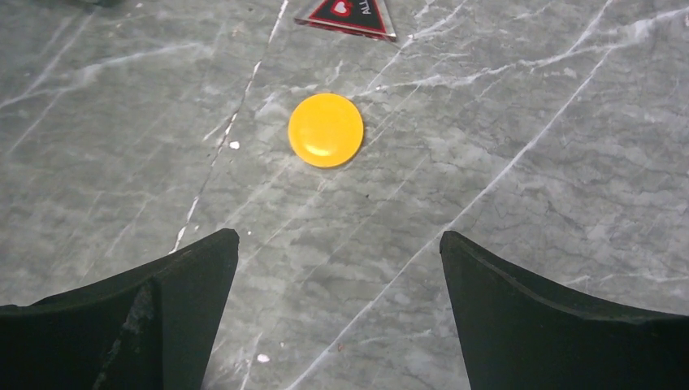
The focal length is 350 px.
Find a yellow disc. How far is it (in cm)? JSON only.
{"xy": [326, 123], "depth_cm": 23.4}
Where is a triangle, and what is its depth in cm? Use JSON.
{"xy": [350, 16], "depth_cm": 24.2}
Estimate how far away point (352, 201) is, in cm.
23.4
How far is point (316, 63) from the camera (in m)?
0.24
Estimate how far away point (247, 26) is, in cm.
24.8
